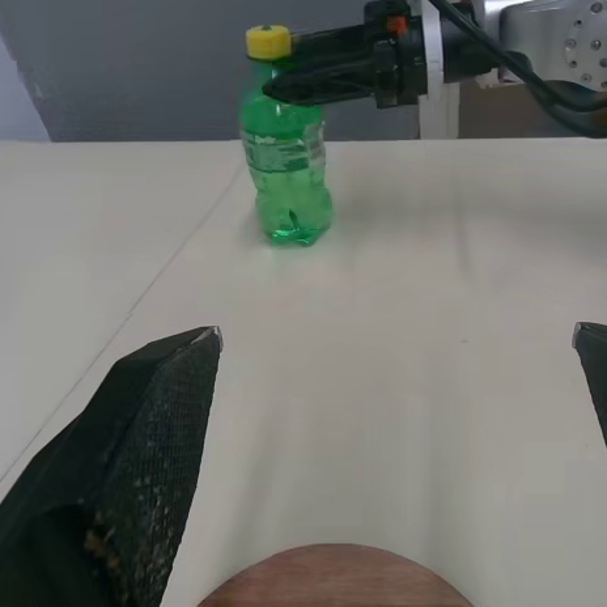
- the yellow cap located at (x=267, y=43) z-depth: 33 cm.
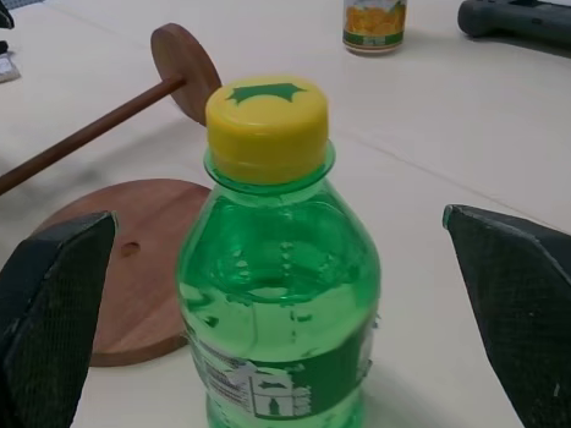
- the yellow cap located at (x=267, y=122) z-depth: 11 cm.
